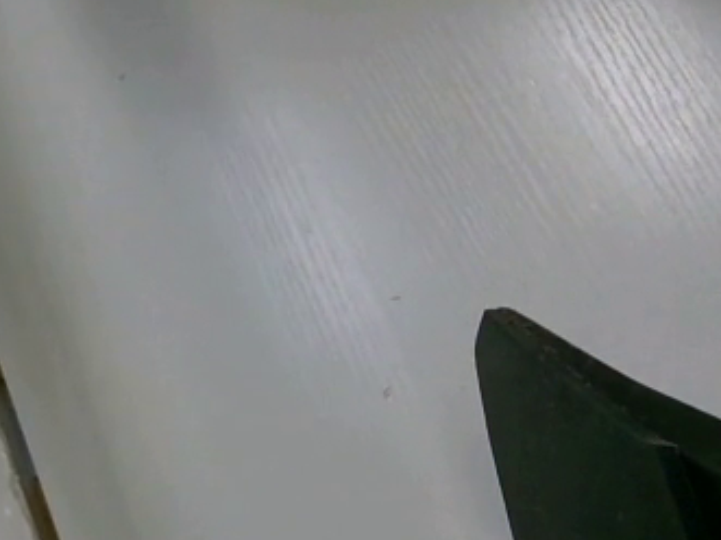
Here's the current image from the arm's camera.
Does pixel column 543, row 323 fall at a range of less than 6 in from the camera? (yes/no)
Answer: No
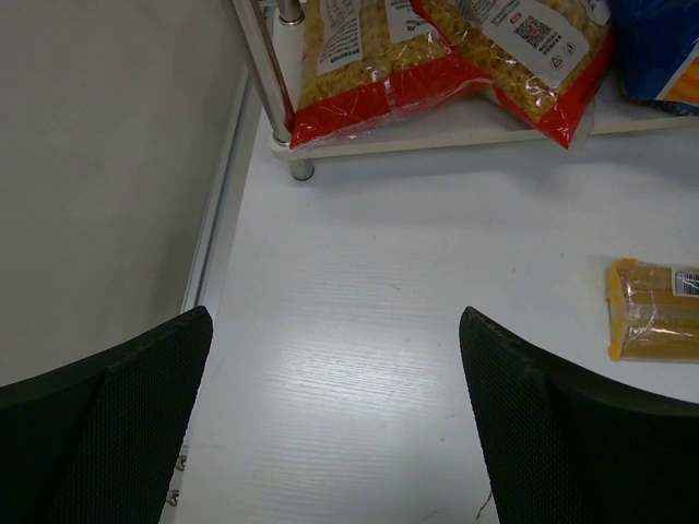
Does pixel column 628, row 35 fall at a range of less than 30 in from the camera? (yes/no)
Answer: Yes
